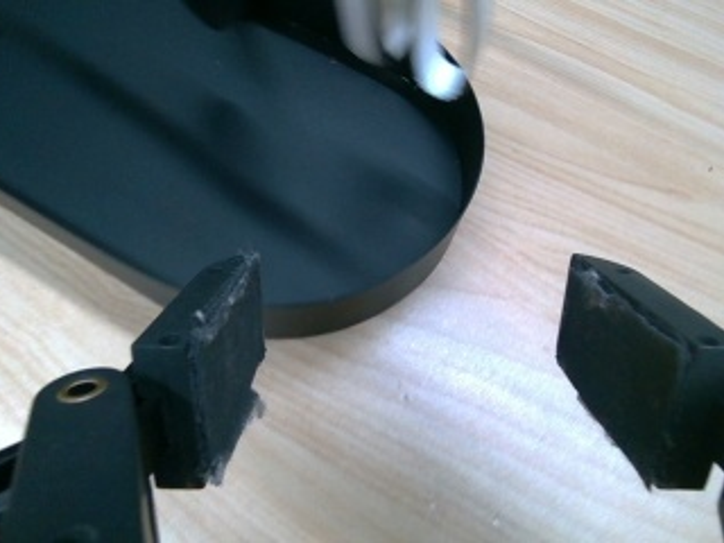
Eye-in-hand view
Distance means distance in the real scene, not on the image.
The distance separating point (50, 243) and point (596, 166) is roughly 231 millimetres.
From the lens, point (50, 243) is about 185 millimetres away.
Looking at point (134, 195) and point (462, 446), the camera sits closer to point (462, 446).
